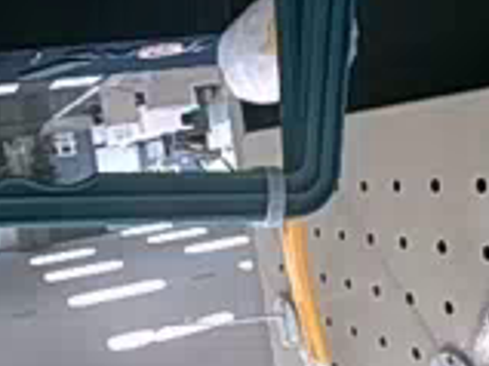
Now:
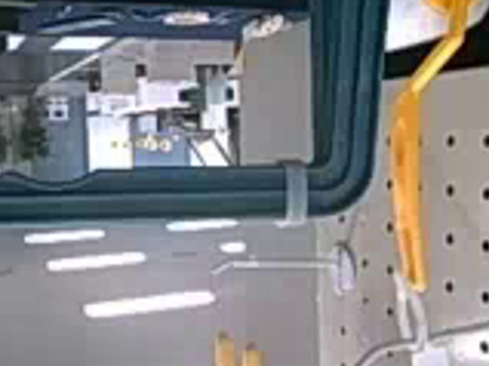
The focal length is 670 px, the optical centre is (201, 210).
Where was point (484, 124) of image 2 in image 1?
[392, 168]
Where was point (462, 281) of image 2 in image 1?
[394, 335]
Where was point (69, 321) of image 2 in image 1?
[92, 356]
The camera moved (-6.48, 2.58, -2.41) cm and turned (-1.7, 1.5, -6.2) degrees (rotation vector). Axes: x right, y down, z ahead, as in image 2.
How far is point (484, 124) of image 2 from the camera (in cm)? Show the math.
Same point in image 1: (392, 168)
Lens distortion: small
Without the rotation = (392, 168) rotated by (1.7, -1.5, 6.2) degrees = (378, 168)
Disparity in x = 378 - 484 = -106 px
Pixels from centre = 378 - 201 = 177 px
Depth = (focal length * move right - pixels from centre * move ahead) / disparity = (670 * (-6.48) - 177 * (-2.41)) / (-106) = (-4341.6 - (-426.57)) / (-106) = -3915.03 / (-106) = 36.9 cm
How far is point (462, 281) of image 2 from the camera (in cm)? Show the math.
Same point in image 1: (394, 335)
Lens distortion: small
Without the rotation = (394, 335) rotated by (1.7, -1.5, 6.2) degrees = (361, 333)
Disparity in x = 361 - 462 = -101 px
Pixels from centre = 361 - 201 = 160 px
Depth = (focal length * move right - pixels from centre * move ahead) / disparity = (670 * (-6.48) - 160 * (-2.41)) / (-101) = (-4341.6 - (-385.6)) / (-101) = -3956 / (-101) = 39.2 cm
